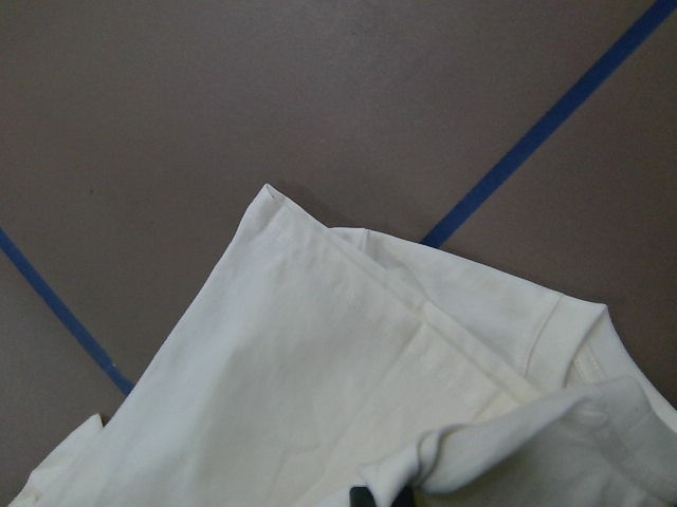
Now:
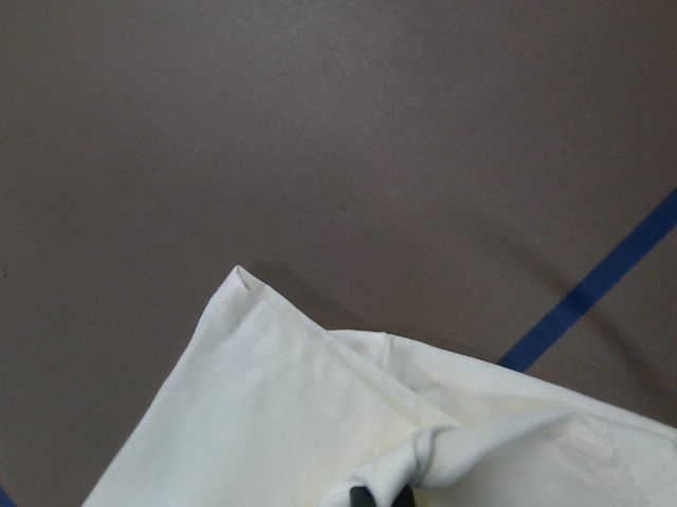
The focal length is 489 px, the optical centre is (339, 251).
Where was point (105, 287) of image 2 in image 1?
[177, 200]
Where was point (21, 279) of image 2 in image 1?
[120, 195]
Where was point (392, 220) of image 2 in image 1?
[373, 151]
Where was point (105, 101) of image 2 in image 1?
[177, 71]
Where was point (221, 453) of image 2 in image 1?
[254, 309]
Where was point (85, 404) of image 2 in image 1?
[163, 279]
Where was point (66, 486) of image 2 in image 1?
[150, 335]
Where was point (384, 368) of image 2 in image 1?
[363, 250]
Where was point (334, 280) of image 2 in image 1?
[332, 193]
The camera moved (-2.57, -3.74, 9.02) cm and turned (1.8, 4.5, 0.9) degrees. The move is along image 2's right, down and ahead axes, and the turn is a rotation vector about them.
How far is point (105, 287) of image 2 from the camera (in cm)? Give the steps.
Match in image 1: (177, 200)
Lens distortion: small
Corrected for the turn = (177, 200) rotated by (-1.8, -4.5, -0.9) degrees = (133, 217)
Shift in y = 217 - 287 = -70 px
Pixels from centre = 217 - 251 = -34 px
Depth = (focal length × move down - pixels from centre × move ahead) / shift = (489 × (-3.74) - (-34) × 9.02) / (-70) = (-1828.86 - (-306.68)) / (-70) = -1522.18 / (-70) = 21.7 cm
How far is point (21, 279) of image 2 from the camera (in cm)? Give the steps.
Match in image 1: (120, 195)
Lens distortion: small
Corrected for the turn = (120, 195) rotated by (-1.8, -4.5, -0.9) degrees = (72, 212)
Shift in y = 212 - 279 = -67 px
Pixels from centre = 212 - 251 = -39 px
Depth = (focal length × move down - pixels from centre × move ahead) / shift = (489 × (-3.74) - (-39) × 9.02) / (-67) = (-1828.86 - (-351.78)) / (-67) = -1477.08 / (-67) = 22.0 cm
